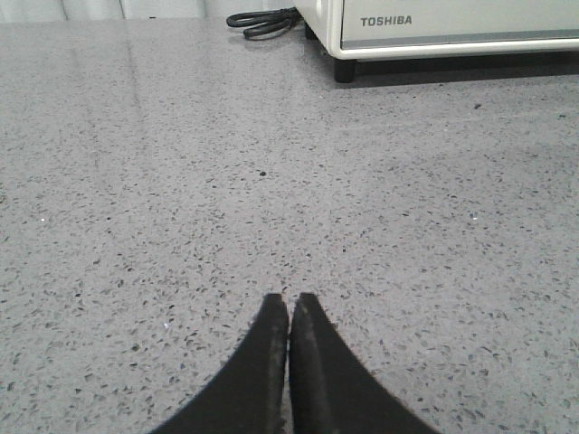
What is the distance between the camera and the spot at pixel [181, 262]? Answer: Looking through the camera, the spot at pixel [181, 262] is about 200 millimetres away.
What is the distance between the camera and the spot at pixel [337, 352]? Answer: Looking through the camera, the spot at pixel [337, 352] is about 83 millimetres away.
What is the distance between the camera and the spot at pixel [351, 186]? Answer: Looking through the camera, the spot at pixel [351, 186] is about 250 millimetres away.
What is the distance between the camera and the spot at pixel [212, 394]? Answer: Looking through the camera, the spot at pixel [212, 394] is about 70 millimetres away.
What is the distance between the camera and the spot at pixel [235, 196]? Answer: Looking through the camera, the spot at pixel [235, 196] is about 243 millimetres away.
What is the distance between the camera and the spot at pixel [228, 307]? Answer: Looking through the camera, the spot at pixel [228, 307] is about 178 millimetres away.
